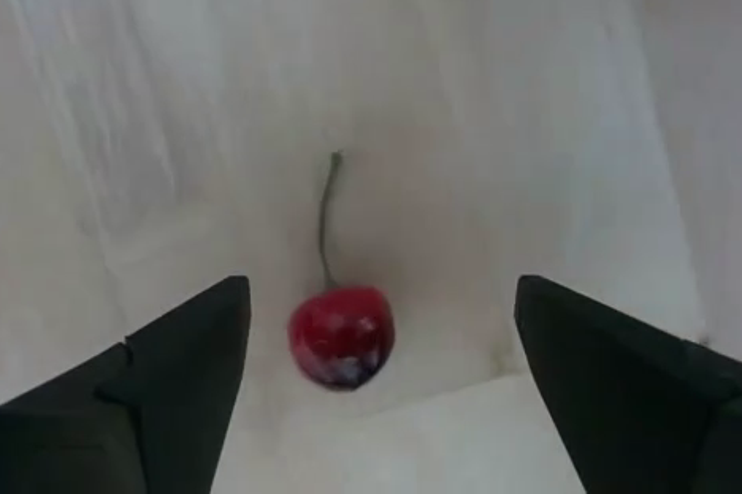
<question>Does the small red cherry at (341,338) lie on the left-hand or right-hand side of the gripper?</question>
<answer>left</answer>
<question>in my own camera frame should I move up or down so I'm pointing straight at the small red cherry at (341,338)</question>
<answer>down</answer>
